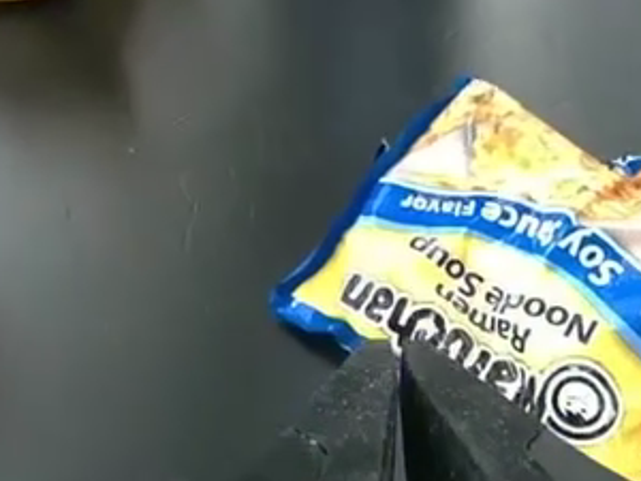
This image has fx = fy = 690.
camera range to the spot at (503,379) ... 7.7 inches
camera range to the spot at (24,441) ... 9.3 inches
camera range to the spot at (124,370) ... 9.7 inches
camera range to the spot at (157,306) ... 10.3 inches
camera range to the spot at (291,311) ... 9.3 inches
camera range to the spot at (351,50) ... 13.0 inches
